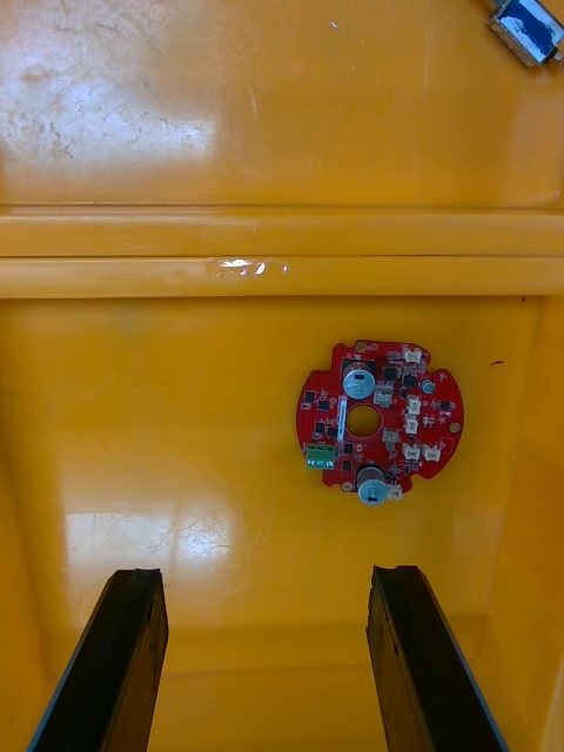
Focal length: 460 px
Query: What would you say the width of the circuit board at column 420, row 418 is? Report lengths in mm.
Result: About 86 millimetres across.
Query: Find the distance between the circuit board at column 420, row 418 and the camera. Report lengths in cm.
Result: That's 25.4 centimetres.
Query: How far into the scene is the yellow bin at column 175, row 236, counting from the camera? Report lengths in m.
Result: The camera is 0.171 metres from the yellow bin at column 175, row 236.
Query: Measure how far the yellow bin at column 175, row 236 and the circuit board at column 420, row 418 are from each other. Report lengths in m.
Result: 0.164 metres or so.
